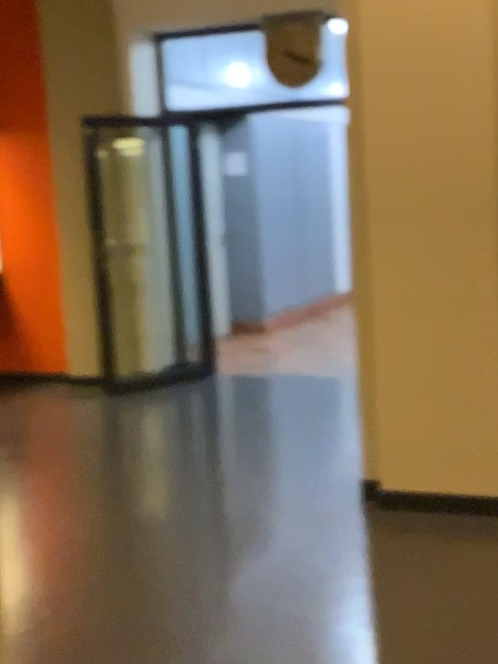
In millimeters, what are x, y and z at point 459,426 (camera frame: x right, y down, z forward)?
(907, 410, 4731)

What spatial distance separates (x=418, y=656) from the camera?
3399mm

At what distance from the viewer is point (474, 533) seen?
445cm

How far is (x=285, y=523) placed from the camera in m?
4.72

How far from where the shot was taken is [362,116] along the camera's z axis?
4.63 m

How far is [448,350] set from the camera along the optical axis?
15.4 feet

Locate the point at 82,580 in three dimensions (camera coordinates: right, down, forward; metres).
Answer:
(-0.63, 0.95, 4.32)

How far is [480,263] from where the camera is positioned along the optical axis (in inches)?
182

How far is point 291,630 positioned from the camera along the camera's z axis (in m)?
3.63

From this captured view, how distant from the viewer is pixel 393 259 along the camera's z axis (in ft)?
15.2

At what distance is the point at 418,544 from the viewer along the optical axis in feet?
14.4
